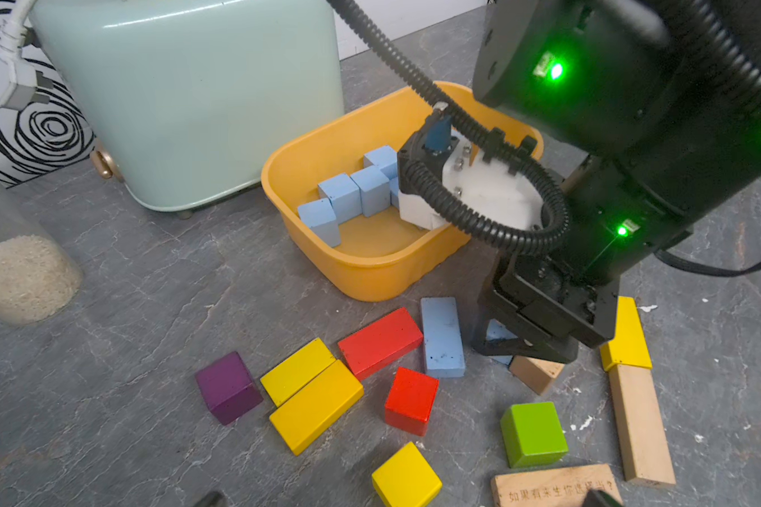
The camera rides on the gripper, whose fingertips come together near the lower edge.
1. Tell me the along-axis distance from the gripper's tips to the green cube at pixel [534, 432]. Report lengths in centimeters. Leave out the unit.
10.8
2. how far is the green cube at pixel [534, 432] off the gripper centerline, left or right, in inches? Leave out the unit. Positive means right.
3.2
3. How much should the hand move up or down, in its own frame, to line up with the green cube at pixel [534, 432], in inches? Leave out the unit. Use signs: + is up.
-3.7
